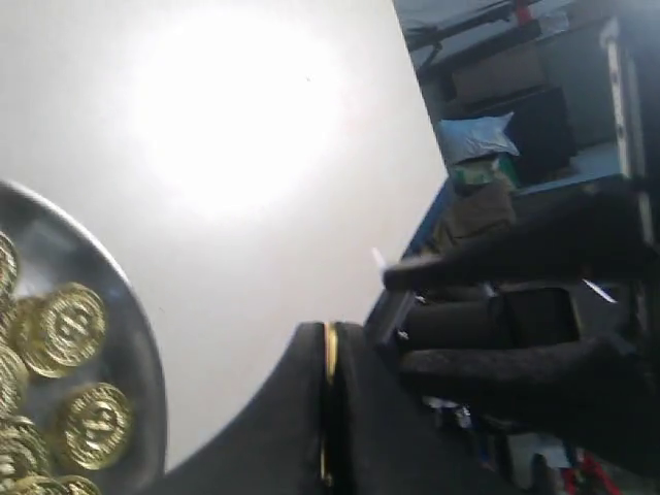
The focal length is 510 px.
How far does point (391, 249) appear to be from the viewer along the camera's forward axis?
56.4cm

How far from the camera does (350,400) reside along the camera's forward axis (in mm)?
83

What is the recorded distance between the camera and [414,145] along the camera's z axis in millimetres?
703

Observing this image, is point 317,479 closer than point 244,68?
Yes

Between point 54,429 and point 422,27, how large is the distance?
1.777m

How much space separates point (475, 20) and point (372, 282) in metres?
1.499

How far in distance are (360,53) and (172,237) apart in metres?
0.391

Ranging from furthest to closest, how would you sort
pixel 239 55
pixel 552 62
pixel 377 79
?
pixel 552 62, pixel 377 79, pixel 239 55

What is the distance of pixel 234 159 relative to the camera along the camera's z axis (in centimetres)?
35.5

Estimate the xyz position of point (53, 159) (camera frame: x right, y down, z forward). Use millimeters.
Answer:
(-128, -30, 239)

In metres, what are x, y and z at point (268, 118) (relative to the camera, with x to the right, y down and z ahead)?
(-0.047, -0.084, 0.403)

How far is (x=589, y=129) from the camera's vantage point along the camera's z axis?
10.636ft

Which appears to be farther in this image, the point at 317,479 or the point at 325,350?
the point at 325,350

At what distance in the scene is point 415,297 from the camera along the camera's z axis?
530mm

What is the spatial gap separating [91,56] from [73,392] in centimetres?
16.8

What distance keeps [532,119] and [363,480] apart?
353.1 cm

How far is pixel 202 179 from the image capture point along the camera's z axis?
32.2 centimetres

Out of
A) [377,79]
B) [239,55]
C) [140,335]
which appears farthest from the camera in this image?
[377,79]

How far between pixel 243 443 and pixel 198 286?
0.795ft

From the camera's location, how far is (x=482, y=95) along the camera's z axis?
10.754ft

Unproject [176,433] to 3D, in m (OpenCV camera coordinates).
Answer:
(-0.079, 0.109, 0.268)

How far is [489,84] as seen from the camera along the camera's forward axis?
10.605 feet

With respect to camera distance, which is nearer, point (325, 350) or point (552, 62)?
point (325, 350)
